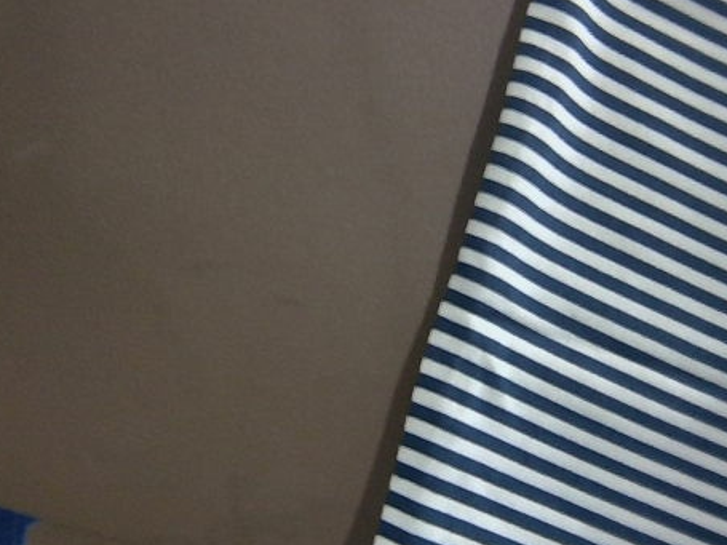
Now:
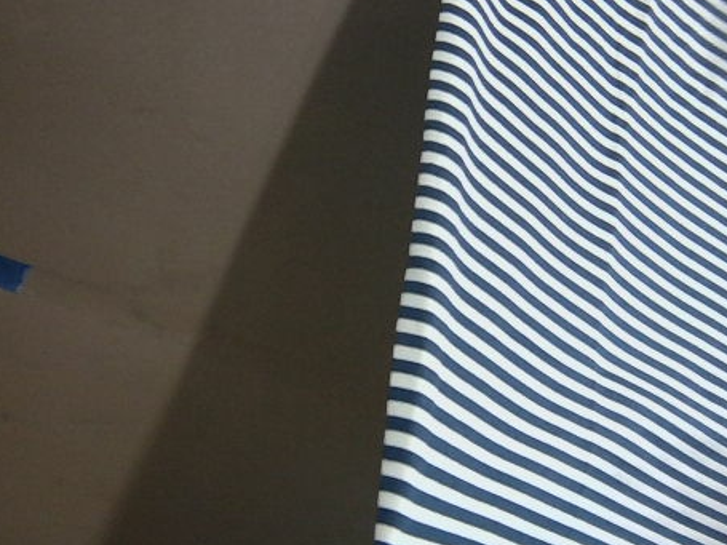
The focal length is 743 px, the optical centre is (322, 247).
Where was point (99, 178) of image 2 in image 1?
[137, 375]
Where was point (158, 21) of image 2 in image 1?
[218, 134]
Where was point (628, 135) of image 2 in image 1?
out of view
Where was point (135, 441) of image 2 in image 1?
out of view
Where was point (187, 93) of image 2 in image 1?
[264, 238]
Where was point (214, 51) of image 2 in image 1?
[302, 173]
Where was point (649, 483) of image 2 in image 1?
out of view
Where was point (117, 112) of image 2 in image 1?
[161, 274]
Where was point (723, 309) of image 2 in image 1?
out of view
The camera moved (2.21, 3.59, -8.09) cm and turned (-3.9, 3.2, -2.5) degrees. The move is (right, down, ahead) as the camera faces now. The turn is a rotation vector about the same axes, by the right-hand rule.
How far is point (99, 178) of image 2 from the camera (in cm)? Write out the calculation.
Match in image 1: (137, 375)
Lens distortion: small
With the camera's turn undone = (137, 375) rotated by (3.9, -3.2, 2.5) degrees = (90, 316)
Disparity in y = 316 - 178 = 138 px
Pixels from centre = 316 - 247 = 69 px
Depth = (focal length * move down - pixels from centre * move ahead) / disparity = (743 * 3.59 - 69 * (-8.09)) / 138 = (2667.37 - (-558.21)) / 138 = 3225.58 / 138 = 23.4 cm
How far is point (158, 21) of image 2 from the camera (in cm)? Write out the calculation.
Match in image 1: (218, 134)
Lens distortion: small
With the camera's turn undone = (218, 134) rotated by (3.9, -3.2, 2.5) degrees = (180, 75)
Disparity in y = 75 - 21 = 54 px
Pixels from centre = 75 - 247 = -172 px
Depth = (focal length * move down - pixels from centre * move ahead) / disparity = (743 * 3.59 - (-172) * (-8.09)) / 54 = (2667.37 - 1391.48) / 54 = 1275.89 / 54 = 23.6 cm
